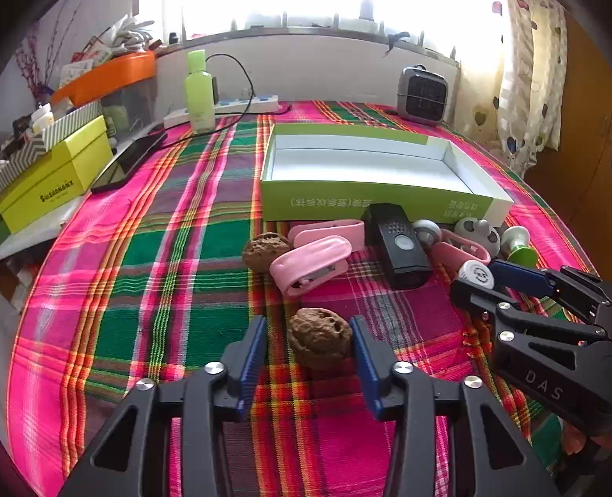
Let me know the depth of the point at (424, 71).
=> ~373 millimeters.
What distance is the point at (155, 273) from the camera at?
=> ~149 millimeters.
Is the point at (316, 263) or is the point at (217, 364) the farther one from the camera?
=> The point at (316, 263).
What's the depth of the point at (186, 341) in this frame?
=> ~117 millimeters.
